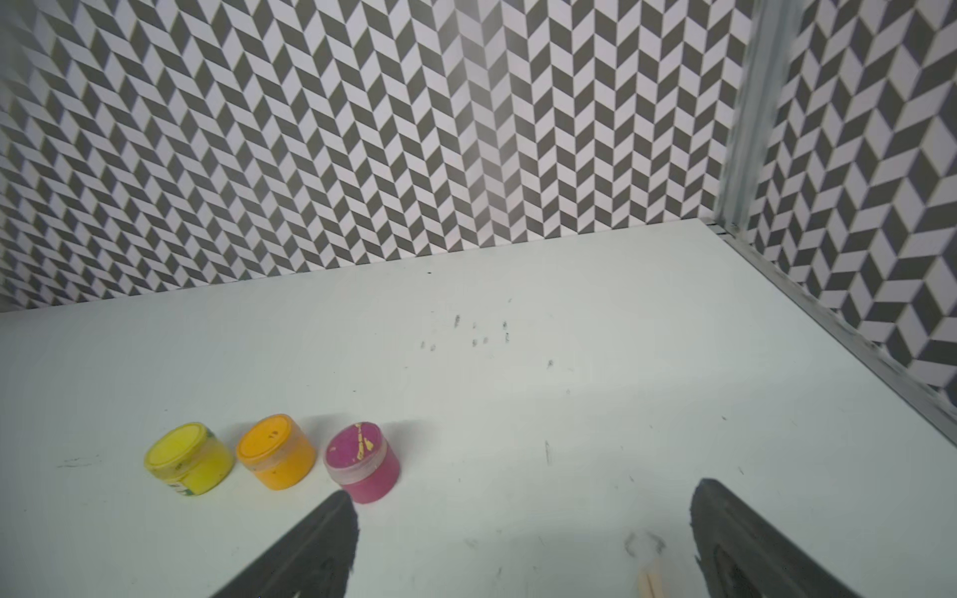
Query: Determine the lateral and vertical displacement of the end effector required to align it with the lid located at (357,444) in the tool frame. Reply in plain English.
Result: Go 9.4 centimetres left and 7.2 centimetres down.
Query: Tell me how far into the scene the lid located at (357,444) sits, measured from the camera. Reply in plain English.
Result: Around 20.5 centimetres.
